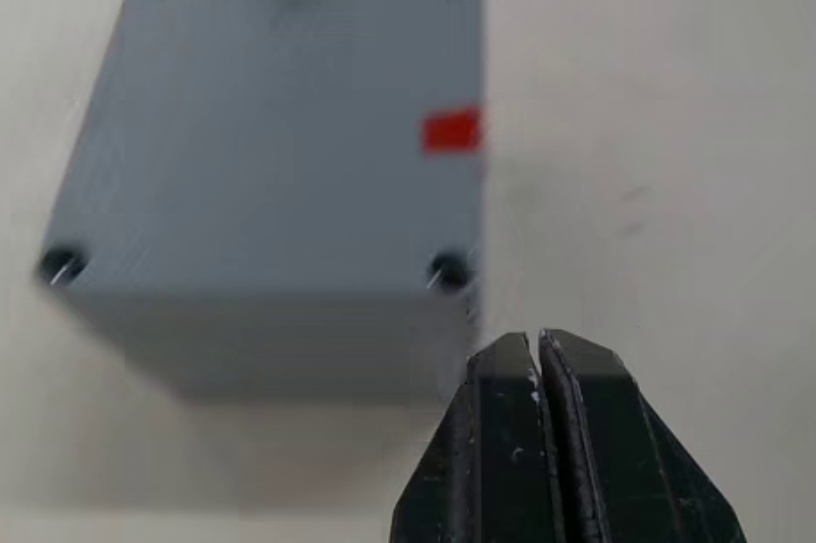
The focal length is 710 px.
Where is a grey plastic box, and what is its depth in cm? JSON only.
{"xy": [266, 226], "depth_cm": 11.6}
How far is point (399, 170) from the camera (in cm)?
12.1
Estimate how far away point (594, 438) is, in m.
0.067
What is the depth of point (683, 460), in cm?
6.6
